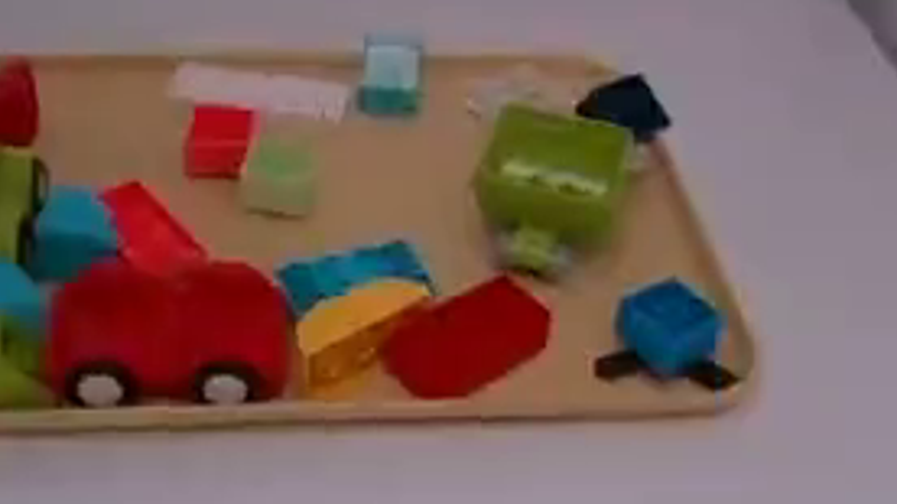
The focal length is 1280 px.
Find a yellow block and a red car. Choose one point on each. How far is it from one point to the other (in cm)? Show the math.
Yellow block: pixel (346, 326), depth ≈ 50.4 cm
Red car: pixel (199, 333), depth ≈ 49.8 cm
Gap in the image plane ≈ 5.7 cm
Depth gap = 50.4 − 49.8 = 0.6 cm
Total distance = √(gap in the image plane² + depth gap²) = √(5.7² + 0.6²) = 5.7 cm
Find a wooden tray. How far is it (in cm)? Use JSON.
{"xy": [394, 177], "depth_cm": 63.5}
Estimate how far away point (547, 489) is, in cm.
48.6
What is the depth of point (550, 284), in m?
0.579
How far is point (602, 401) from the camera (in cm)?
51.6
